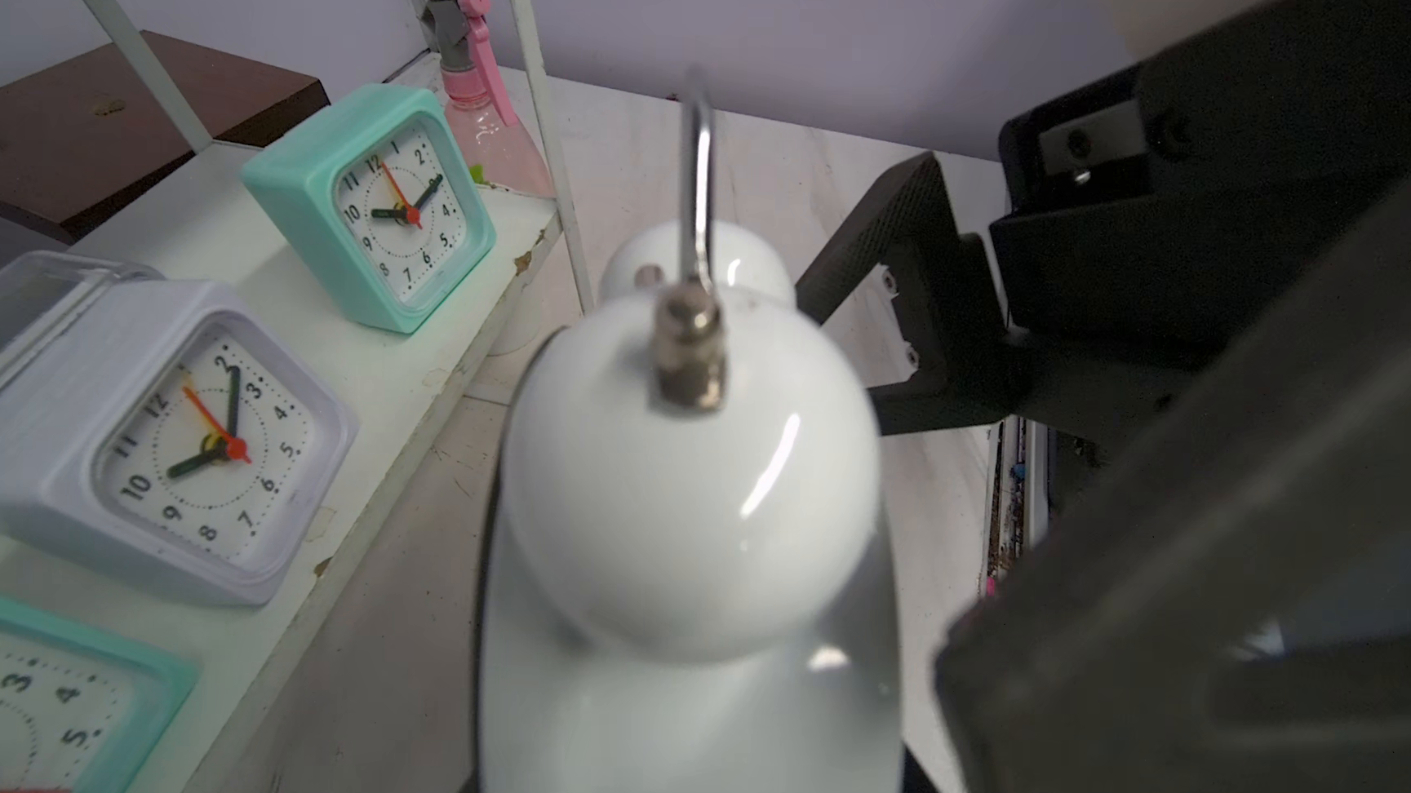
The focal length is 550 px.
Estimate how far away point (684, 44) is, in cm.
62.8
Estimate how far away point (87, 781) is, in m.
0.123
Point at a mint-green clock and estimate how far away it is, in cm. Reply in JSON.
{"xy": [365, 190], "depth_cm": 18.1}
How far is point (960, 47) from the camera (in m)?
0.545
